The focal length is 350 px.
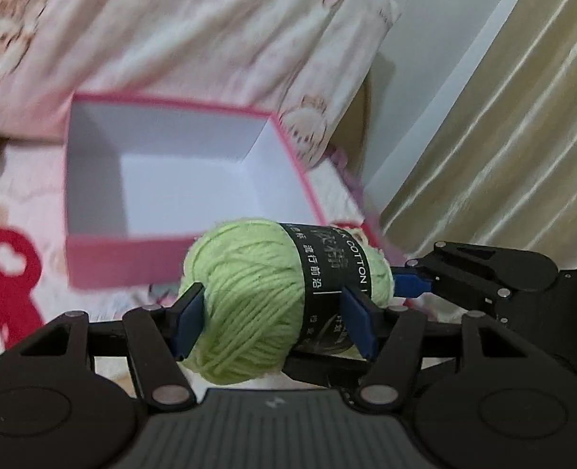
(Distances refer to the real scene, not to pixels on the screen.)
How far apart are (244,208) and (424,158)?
21.34 inches

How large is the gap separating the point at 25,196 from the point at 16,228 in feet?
0.16

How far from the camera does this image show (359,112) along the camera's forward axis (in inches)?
32.05

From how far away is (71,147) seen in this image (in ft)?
1.32

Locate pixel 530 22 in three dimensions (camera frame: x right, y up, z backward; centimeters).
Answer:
(56.8, 47.0, -56.1)

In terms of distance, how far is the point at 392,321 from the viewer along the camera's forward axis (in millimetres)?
104

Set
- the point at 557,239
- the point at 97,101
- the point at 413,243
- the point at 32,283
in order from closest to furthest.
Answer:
the point at 32,283 → the point at 97,101 → the point at 557,239 → the point at 413,243

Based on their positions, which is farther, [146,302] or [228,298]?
[146,302]

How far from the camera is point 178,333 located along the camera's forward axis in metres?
0.10

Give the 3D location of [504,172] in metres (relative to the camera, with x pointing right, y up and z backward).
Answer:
(0.507, 0.135, -0.708)

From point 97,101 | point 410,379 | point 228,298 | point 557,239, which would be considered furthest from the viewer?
point 557,239

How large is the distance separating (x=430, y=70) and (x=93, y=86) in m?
0.85

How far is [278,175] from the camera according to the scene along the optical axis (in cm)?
49.0

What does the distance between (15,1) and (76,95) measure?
0.15 meters

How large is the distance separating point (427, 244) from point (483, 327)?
858mm

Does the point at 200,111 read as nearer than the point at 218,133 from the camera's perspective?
Yes

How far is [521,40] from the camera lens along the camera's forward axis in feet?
1.93

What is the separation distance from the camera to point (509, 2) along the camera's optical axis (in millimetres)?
693

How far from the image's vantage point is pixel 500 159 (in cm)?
71.5

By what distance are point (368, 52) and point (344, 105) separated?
0.331 feet

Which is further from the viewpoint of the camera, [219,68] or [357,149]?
[357,149]

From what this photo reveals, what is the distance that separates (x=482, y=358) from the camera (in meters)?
0.07

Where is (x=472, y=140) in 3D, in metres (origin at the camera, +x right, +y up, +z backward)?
(0.421, 0.205, -0.709)
